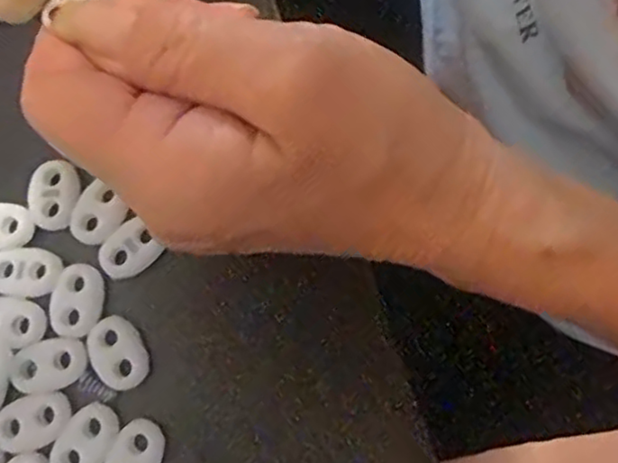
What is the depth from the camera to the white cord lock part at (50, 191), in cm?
21.3
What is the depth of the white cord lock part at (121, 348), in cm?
20.5
